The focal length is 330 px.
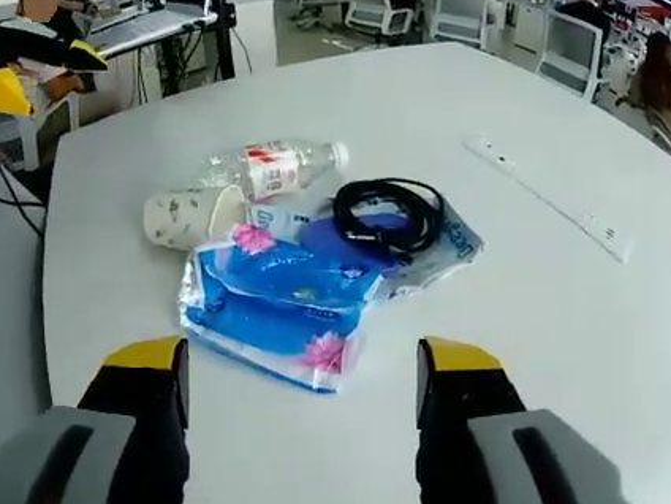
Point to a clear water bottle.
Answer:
(271, 165)

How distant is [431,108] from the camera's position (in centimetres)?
53.5

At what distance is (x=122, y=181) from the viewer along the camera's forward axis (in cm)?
37.3

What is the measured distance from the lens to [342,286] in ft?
0.833

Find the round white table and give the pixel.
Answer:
[657,346]

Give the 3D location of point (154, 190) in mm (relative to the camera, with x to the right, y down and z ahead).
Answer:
(-222, -69, 362)

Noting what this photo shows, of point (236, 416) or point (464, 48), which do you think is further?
point (464, 48)

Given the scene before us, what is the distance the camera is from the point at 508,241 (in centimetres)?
33.0

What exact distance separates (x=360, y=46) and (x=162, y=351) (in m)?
3.931

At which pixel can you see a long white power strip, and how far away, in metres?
(553,198), 0.382 metres

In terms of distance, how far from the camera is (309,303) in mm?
229

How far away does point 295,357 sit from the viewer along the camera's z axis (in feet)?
0.761

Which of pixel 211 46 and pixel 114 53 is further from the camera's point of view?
pixel 211 46

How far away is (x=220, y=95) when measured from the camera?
552 millimetres

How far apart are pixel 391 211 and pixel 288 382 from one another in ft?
0.656

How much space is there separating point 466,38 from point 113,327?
304.4 centimetres

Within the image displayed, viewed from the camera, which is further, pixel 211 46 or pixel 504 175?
pixel 211 46

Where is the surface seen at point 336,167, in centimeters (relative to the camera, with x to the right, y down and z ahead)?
(0.2, -9.6, 37.1)

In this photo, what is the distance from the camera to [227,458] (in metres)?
0.188

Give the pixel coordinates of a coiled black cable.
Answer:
(390, 213)

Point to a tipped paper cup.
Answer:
(185, 216)

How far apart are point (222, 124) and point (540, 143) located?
0.543 metres
